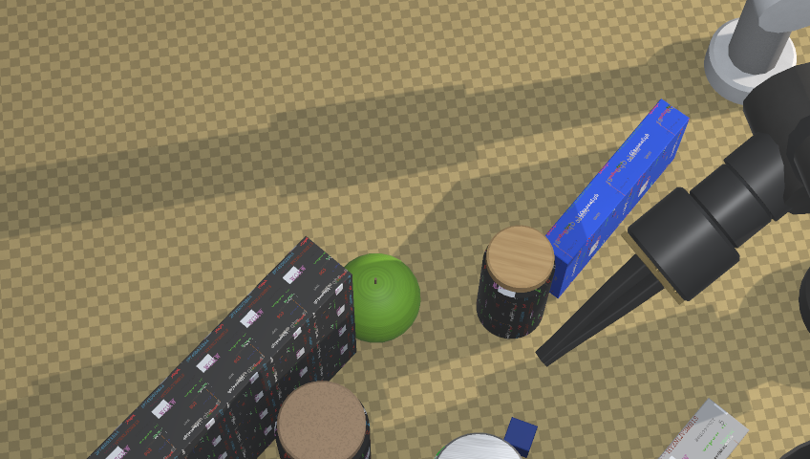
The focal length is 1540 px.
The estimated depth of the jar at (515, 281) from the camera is 1.35 m.
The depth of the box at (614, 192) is 1.44 m.
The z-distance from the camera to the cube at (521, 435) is 1.41 m.
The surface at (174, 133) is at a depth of 1.56 m.
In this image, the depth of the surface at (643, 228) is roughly 1.31 m.
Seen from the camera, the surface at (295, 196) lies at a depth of 1.53 m.
